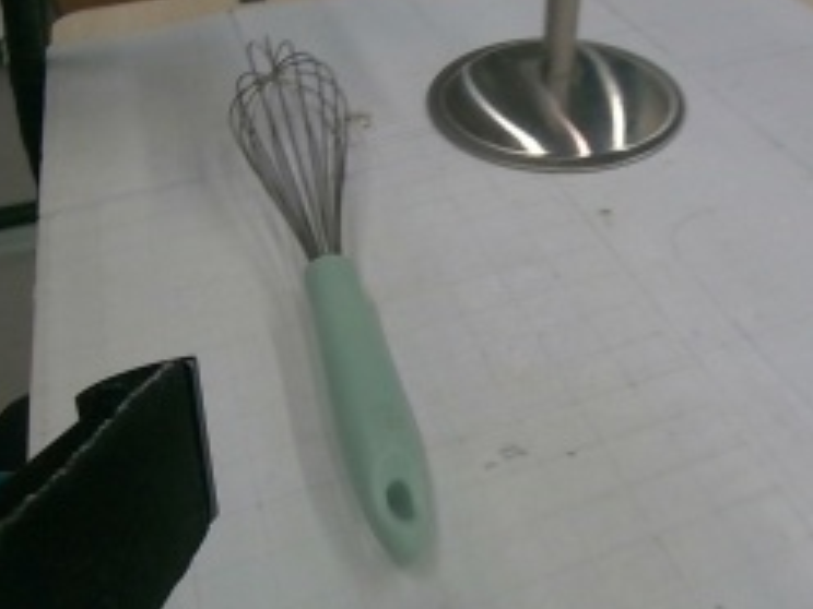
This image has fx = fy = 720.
(1) If paint floods the photo upward from the bottom, does the whisk stay clear of it longer than the handle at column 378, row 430?
[a] no
[b] yes
Solution: [b] yes
(2) Moving your eyes downward from the top of the picture, which do you hit first: the handle or the whisk?
[a] the whisk
[b] the handle
Solution: [a] the whisk
(3) If the gripper traveled in a straight line from the camera to each object, which trip would be longer, the whisk or the handle?
[a] the whisk
[b] the handle
Solution: [a] the whisk
